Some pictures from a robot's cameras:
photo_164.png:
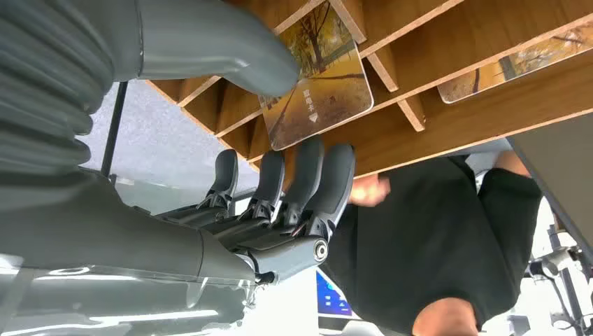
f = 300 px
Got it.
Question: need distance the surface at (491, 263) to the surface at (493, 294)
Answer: Approx. 51 mm.

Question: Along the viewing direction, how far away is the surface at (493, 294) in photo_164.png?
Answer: Approx. 506 mm.

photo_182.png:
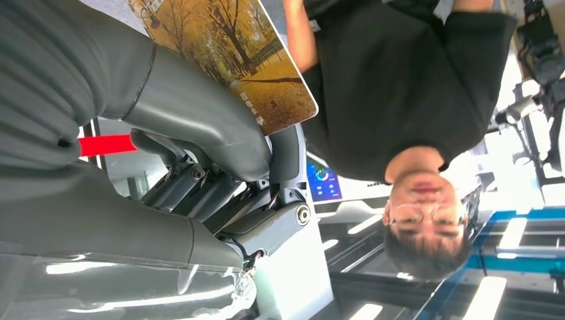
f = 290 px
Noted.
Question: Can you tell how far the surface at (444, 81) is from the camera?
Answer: Approx. 549 mm.

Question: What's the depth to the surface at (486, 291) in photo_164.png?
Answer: Approx. 506 mm.

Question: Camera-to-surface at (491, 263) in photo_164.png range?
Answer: Approx. 511 mm.

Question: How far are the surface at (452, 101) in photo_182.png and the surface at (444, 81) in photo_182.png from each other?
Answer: Approx. 41 mm.

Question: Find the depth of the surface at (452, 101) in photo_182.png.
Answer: Approx. 551 mm.

